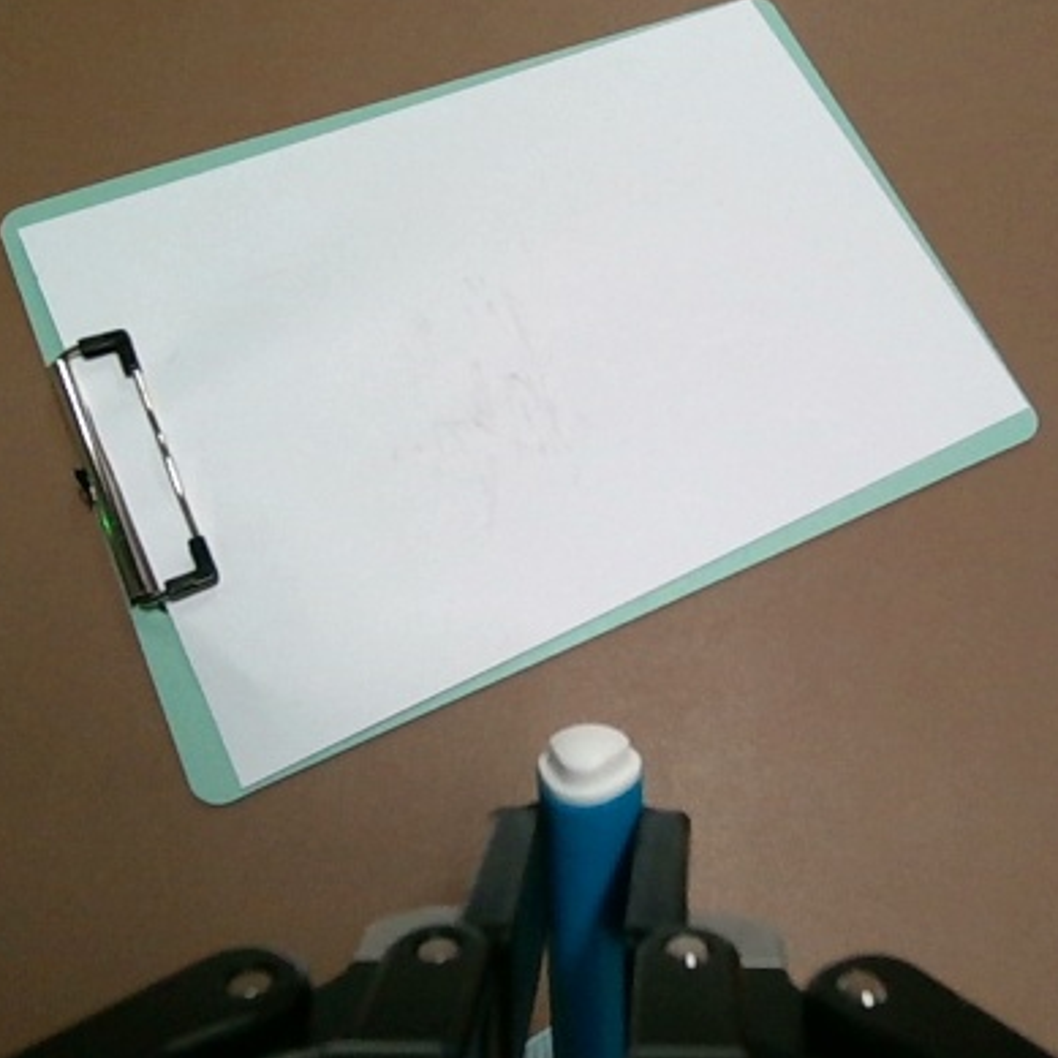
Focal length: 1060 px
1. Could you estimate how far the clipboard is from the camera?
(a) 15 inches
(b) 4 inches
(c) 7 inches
(a)
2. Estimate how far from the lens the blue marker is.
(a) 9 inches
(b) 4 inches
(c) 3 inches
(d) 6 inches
(d)
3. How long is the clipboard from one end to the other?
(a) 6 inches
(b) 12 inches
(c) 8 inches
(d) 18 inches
(b)
